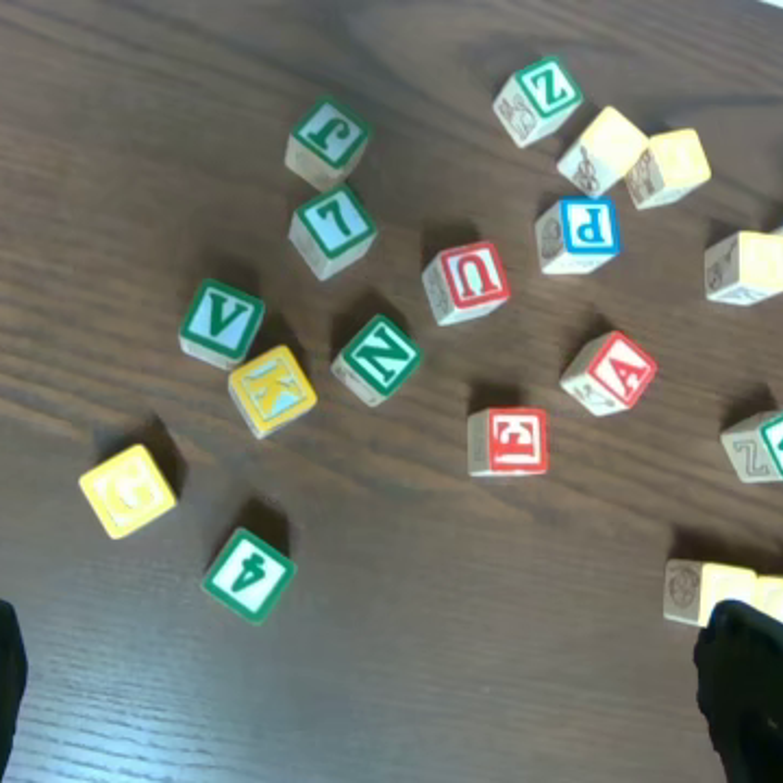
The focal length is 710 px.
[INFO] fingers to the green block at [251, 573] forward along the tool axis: 165 millimeters
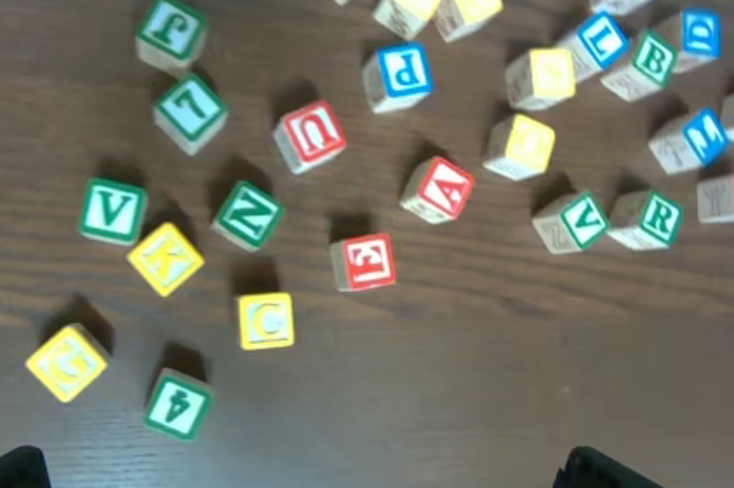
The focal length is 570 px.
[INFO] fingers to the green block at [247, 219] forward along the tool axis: 230 millimeters
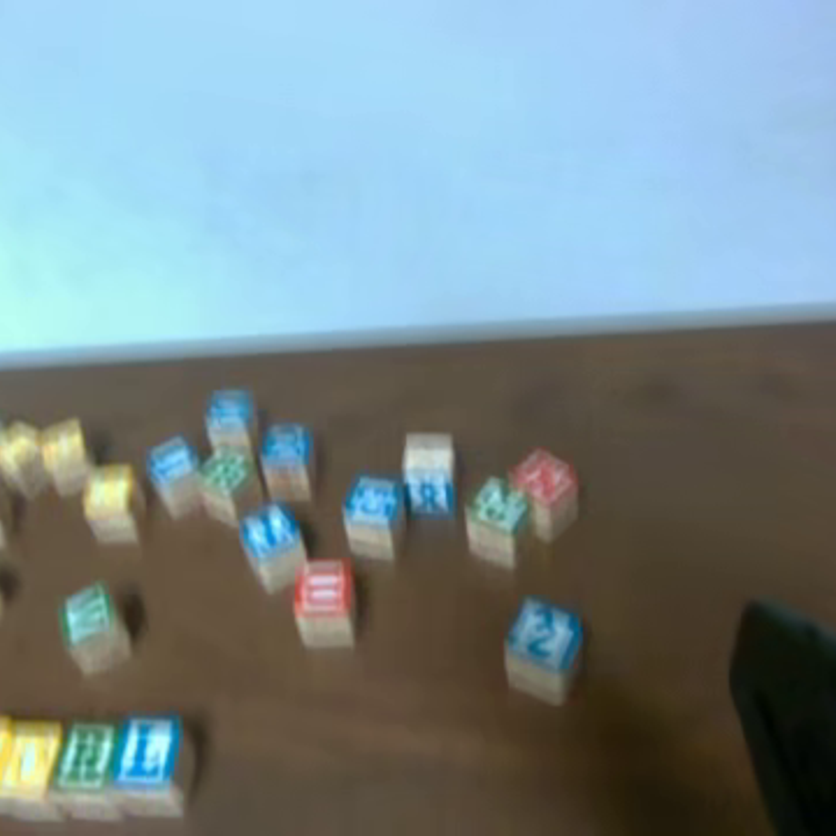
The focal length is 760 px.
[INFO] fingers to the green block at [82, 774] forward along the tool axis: 185 millimeters
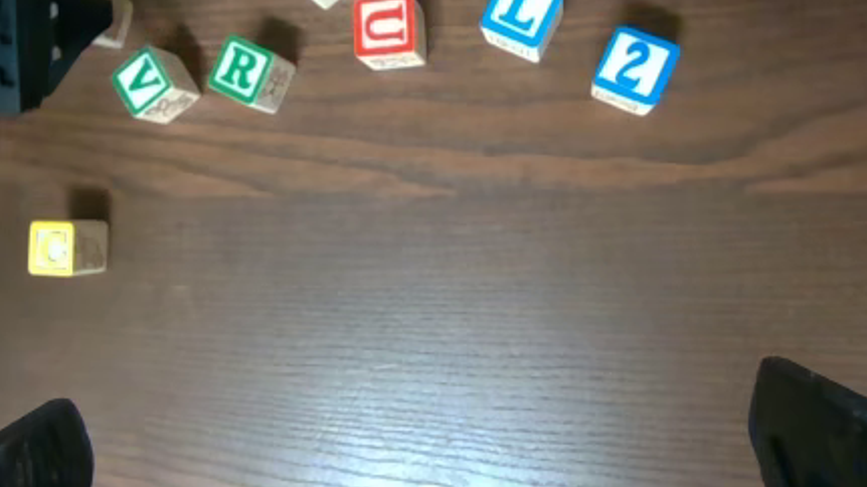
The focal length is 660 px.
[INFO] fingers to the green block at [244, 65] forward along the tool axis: 264 millimeters
